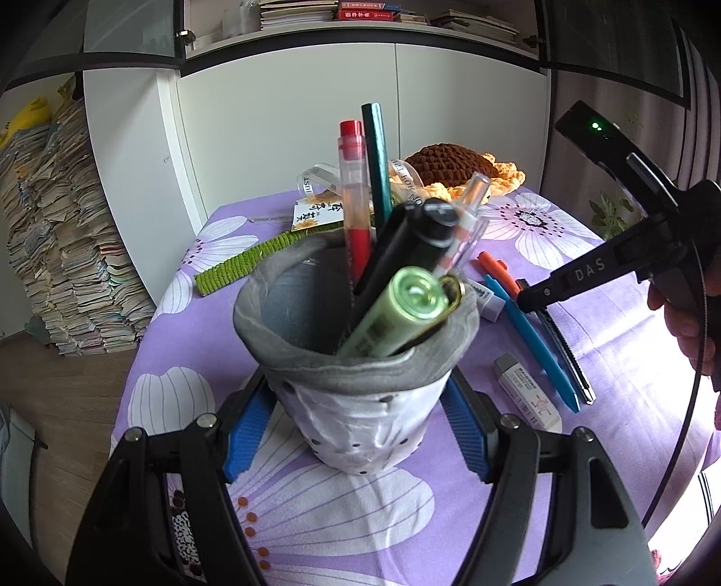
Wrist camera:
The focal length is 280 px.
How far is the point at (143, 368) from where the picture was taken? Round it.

7 inches

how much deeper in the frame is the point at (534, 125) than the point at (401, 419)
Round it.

22 inches

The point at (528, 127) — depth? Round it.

25 inches

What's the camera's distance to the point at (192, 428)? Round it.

3 inches

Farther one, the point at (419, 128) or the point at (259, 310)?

the point at (419, 128)

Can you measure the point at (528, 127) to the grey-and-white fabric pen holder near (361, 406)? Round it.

37 inches

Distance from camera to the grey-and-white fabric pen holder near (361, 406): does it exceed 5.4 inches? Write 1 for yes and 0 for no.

0

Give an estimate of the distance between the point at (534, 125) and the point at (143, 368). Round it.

41 inches

